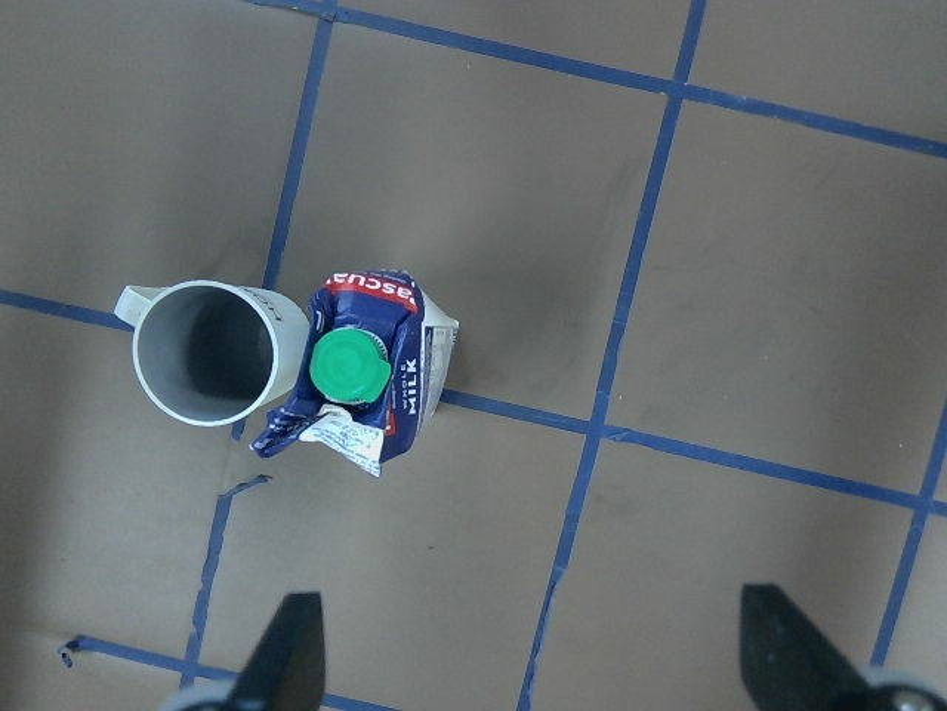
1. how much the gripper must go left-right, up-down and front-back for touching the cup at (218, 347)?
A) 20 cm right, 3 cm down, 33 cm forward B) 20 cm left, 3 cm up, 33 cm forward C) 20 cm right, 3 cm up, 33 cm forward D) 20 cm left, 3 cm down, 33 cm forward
B
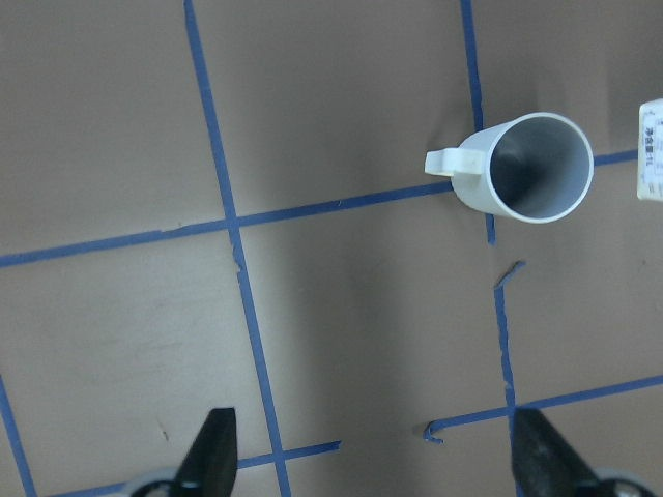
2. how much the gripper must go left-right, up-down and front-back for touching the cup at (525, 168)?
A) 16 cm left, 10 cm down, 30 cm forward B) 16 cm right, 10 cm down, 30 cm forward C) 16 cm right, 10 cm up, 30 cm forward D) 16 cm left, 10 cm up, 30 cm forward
C
